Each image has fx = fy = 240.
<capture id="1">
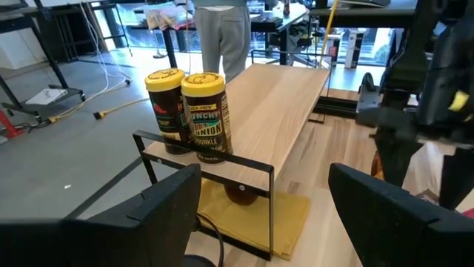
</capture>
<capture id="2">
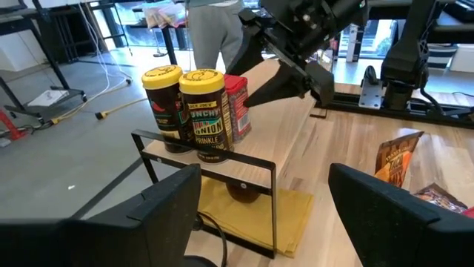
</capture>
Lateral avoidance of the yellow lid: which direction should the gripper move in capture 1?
right
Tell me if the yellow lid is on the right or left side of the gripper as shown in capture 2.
left
